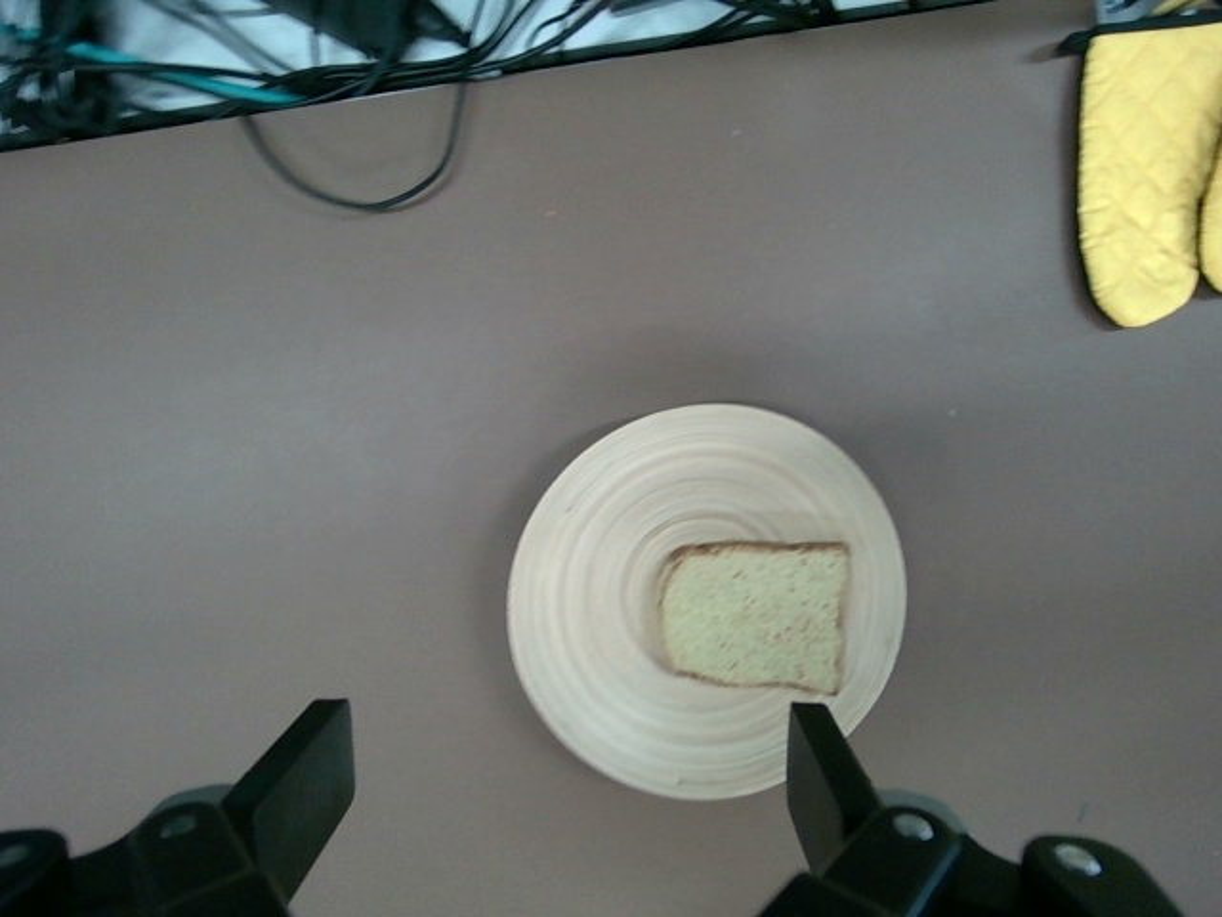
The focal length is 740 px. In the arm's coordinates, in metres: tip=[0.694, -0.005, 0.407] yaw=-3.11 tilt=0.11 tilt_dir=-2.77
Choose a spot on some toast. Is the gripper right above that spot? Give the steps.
Toast: pixel (755, 616)
Going straight down, the gripper lands at: (551, 525)
Gap right in the image: about 0.153 m
Gap up in the image: about -0.075 m
Image right, in the arm's axes = (cos(yaw), sin(yaw)) = (cos(-3.11), sin(-3.11)) = (-1.000, -0.032)
Image up, in the arm's axes = (-sin(yaw), cos(yaw)) = (0.032, -1.000)
Move = gap right * image right + gap up * image up = 0.153 * (-1.000, -0.032) + (-0.075) * (0.032, -1.000) = (-0.155, 0.070) m
New position = tip + move = (0.694, -0.005) + (-0.155, 0.070) = (0.539, 0.065) m
Distance to move = sqrt((-0.155)^2 + 0.070^2) = 0.170 m
Lined up (within 0.02 m)? 0.170 >= 0.02, so no
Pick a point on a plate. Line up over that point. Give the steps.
Plate: pixel (611, 633)
Going straight down, the gripper lands at: (551, 525)
Gap right in the image: about 0.045 m
Gap up in the image: about -0.088 m
Image right, in the arm's axes = (cos(yaw), sin(yaw)) = (cos(-3.11), sin(-3.11)) = (-1.000, -0.032)
Image up, in the arm's axes = (-sin(yaw), cos(yaw)) = (0.032, -1.000)
Move = gap right * image right + gap up * image up = 0.045 * (-1.000, -0.032) + (-0.088) * (0.032, -1.000) = (-0.048, 0.087) m
New position = tip + move = (0.694, -0.005) + (-0.048, 0.087) = (0.646, 0.082) m
Distance to move = sqrt((-0.048)^2 + 0.087^2) = 0.099 m
Lined up already (within 0.02 m)? 0.099 >= 0.02, so no
